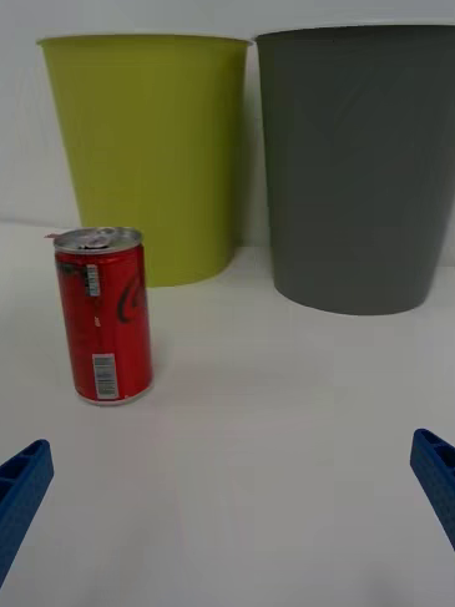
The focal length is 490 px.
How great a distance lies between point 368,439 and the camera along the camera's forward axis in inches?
11.22

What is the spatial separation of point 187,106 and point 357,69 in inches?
6.08

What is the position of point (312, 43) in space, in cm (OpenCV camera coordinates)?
(6.0, -18.4, 34.6)

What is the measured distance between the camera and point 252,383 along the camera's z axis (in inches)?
13.42

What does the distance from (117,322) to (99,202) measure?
22.1cm

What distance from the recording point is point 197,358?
373 millimetres

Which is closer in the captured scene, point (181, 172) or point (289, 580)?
point (289, 580)

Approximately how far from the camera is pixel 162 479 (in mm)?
255

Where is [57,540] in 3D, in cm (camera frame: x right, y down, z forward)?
(-7.7, 10.8, 22.0)

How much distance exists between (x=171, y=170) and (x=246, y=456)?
28.3cm

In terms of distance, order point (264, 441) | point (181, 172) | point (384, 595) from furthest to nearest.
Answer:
point (181, 172), point (264, 441), point (384, 595)

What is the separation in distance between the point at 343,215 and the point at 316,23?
24.2cm

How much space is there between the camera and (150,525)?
22.8 cm

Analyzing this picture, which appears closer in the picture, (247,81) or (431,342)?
(431,342)

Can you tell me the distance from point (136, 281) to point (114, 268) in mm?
18

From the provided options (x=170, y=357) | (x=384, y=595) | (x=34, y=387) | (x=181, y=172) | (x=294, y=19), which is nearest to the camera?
(x=384, y=595)

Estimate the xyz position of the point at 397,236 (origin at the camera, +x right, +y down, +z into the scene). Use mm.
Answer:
(140, -55, 403)

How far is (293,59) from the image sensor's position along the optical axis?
362 millimetres

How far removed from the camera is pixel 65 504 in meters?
0.24

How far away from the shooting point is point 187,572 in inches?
8.06

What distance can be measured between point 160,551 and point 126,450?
72 mm

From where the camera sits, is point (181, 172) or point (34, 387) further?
point (181, 172)

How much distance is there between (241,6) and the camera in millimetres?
521
